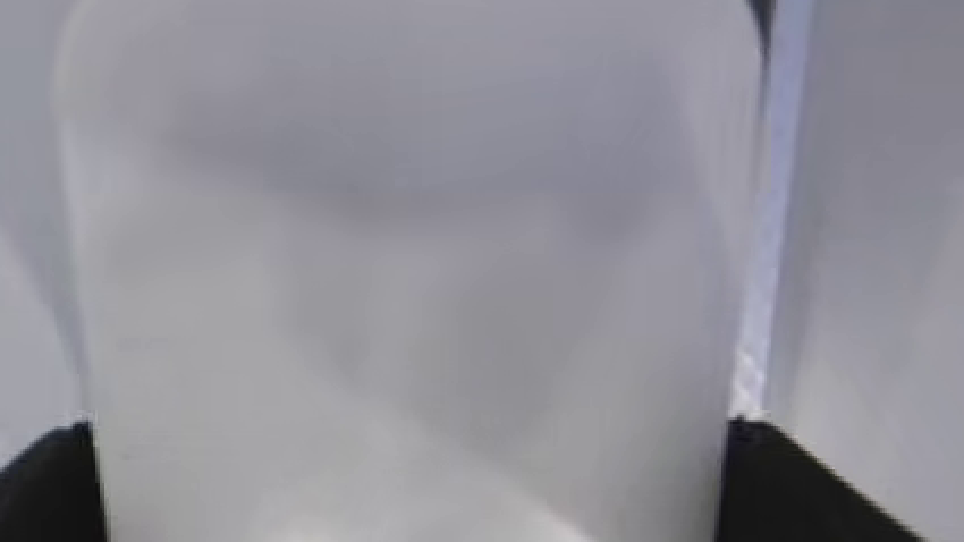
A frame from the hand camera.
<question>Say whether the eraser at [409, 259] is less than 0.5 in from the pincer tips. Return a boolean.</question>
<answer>false</answer>
